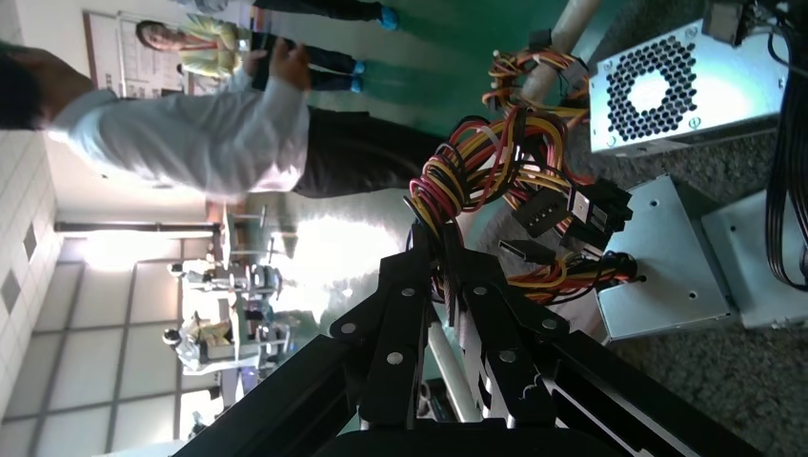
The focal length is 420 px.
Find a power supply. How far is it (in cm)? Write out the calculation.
Position in the image: (685, 92)
Opposite edges: (674, 31), (696, 144)
Span in the image = √((696 - 674)² + (144 - 31)²) = 115 px
Real span ≈ 9.0 cm
Distance = focal length × real span / span in the image = 420 × 9.0 / 115 = 32.9 cm
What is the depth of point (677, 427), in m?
0.076
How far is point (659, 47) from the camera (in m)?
0.329
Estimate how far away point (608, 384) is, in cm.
8.8
